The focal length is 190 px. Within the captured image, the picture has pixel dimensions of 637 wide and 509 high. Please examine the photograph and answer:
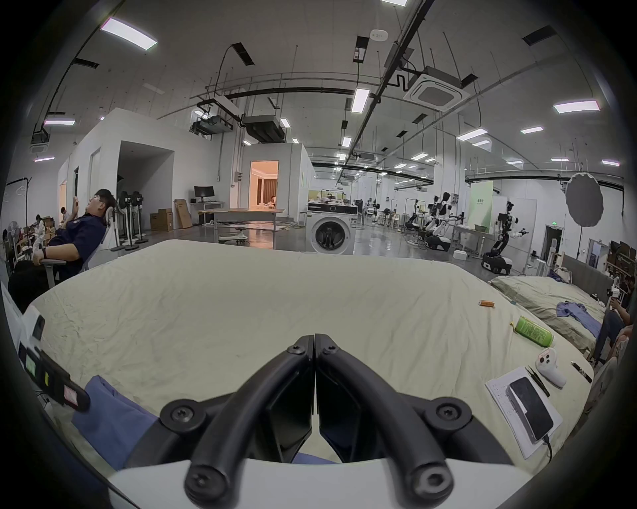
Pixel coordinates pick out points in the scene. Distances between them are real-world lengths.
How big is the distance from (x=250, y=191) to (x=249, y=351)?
731.6 centimetres

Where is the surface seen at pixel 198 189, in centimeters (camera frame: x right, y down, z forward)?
(-366.7, -200.7, 477.1)

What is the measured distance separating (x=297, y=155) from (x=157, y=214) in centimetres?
509.7

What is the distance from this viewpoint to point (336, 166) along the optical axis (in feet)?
25.042

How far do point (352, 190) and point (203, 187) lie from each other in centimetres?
586.3

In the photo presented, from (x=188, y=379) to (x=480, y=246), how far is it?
20.229ft

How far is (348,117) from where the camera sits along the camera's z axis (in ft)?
23.029

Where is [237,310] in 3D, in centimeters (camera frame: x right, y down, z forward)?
(-21.3, 14.6, 45.3)

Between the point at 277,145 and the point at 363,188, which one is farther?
the point at 363,188

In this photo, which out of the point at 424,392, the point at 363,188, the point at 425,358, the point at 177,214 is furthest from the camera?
the point at 363,188

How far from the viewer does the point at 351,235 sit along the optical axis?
214.9 centimetres

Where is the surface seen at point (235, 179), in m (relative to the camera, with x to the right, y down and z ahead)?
(-3.028, -2.782, 6.114)

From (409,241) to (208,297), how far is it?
5.906 m

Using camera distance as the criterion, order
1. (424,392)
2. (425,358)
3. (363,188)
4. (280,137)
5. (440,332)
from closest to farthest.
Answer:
(424,392) → (425,358) → (440,332) → (280,137) → (363,188)

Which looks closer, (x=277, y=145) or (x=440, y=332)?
(x=440, y=332)

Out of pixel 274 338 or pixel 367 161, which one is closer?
pixel 274 338

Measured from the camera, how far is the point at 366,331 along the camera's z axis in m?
0.415

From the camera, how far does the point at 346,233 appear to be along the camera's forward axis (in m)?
2.146

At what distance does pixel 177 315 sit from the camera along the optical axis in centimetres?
37.9

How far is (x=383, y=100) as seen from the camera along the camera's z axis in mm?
5217

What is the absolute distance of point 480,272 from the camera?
274.3 cm

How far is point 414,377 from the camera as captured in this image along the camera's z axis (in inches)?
10.86

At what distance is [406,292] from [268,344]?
494mm
